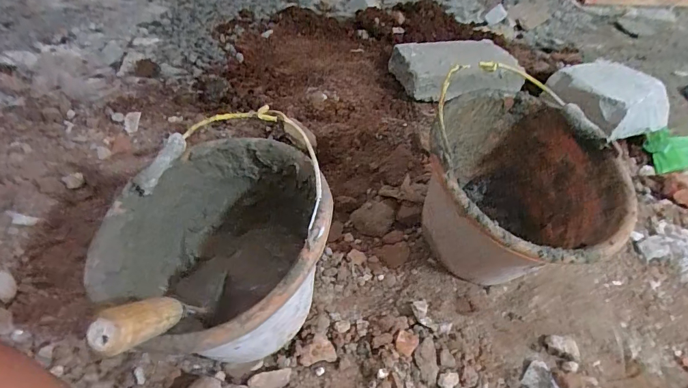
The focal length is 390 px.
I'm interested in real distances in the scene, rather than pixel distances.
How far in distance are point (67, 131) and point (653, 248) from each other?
114.8 cm

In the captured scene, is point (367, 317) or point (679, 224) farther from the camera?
point (679, 224)

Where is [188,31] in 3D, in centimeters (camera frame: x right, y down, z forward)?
(-49.9, -52.1, 126.0)

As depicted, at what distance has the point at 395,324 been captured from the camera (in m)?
0.567

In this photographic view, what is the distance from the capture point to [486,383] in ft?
1.704

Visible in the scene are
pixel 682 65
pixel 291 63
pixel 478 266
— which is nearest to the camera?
pixel 478 266

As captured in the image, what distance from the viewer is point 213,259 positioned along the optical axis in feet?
1.931

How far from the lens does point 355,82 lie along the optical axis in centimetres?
105.2

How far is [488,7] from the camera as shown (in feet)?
4.741

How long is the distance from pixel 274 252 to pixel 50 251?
383 mm

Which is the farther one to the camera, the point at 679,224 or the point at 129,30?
the point at 129,30

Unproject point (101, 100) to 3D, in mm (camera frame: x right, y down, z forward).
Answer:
(-570, -221, 925)

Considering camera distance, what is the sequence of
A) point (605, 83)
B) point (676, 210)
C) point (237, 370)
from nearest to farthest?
point (237, 370)
point (676, 210)
point (605, 83)

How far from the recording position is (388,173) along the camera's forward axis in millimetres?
754

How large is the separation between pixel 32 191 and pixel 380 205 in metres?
0.616

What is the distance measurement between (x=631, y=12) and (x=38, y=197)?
6.141 ft

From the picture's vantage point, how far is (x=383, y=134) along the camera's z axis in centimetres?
89.7

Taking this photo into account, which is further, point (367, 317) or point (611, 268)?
point (611, 268)

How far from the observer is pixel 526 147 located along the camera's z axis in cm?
65.3

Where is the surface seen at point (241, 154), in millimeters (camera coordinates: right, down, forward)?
(-145, -55, 554)

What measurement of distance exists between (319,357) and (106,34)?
115.4 centimetres

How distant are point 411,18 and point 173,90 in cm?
76.4

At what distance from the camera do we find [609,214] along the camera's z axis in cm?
52.8
